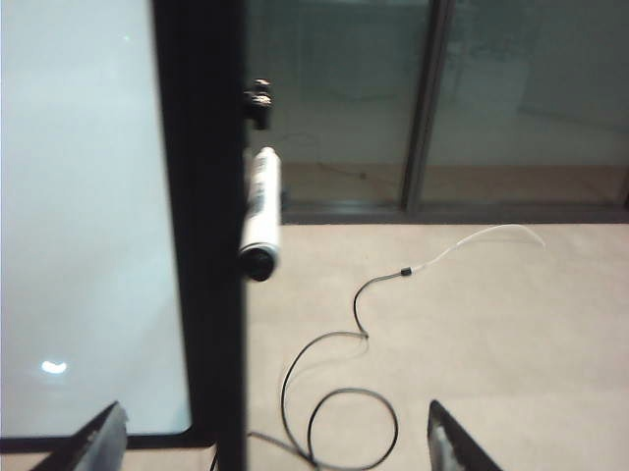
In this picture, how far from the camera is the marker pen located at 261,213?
0.7 ft
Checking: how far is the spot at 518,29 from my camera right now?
5.2 ft
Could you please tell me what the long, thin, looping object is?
It appears to be a cable, mostly black with a white section at one end.
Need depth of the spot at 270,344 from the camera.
4.4 ft
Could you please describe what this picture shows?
The picture shows a pale floor seen from above, with a cable lying on it, glass panels in dark frames behind, a dark-edged pale panel on the left with a white marker beside it, and dark gripper fingertips at the bottom.
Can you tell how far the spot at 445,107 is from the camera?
5.5 ft
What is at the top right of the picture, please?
It is a glass panel set in a dark frame.
